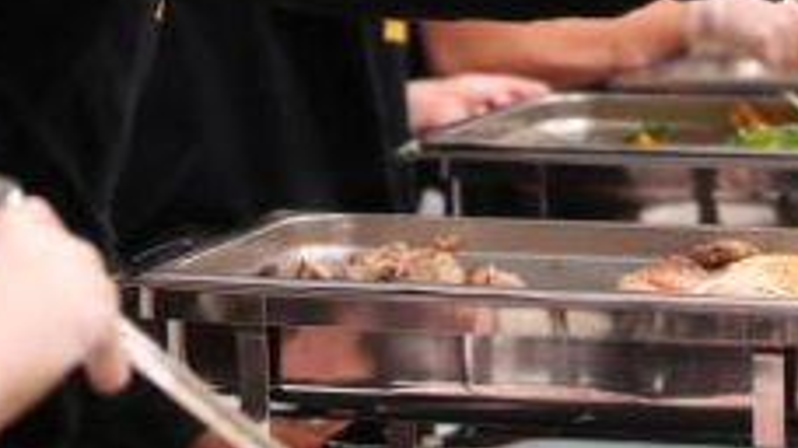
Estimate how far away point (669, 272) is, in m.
2.72
